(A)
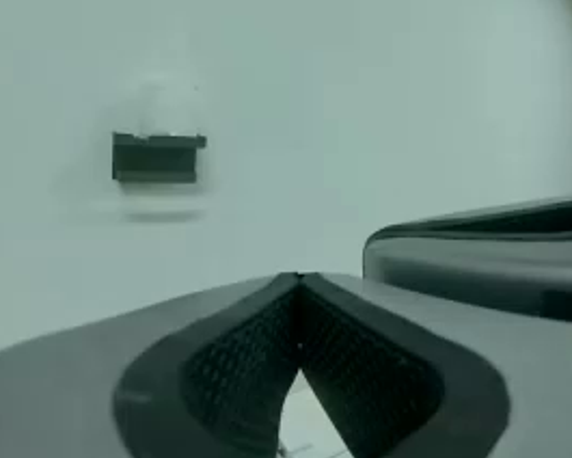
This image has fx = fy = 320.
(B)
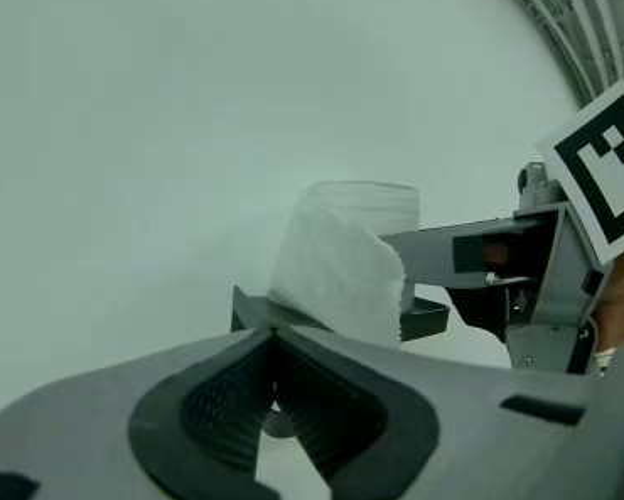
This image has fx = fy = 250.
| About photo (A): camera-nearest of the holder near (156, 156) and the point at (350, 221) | The holder near (156, 156). |
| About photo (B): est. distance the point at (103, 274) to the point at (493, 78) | 31.0 in. |
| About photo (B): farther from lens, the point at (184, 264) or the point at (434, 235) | The point at (184, 264). |
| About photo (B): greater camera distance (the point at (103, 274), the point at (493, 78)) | The point at (493, 78). |
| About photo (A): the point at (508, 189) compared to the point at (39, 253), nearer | The point at (39, 253). |
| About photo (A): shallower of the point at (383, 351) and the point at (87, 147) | The point at (383, 351). |
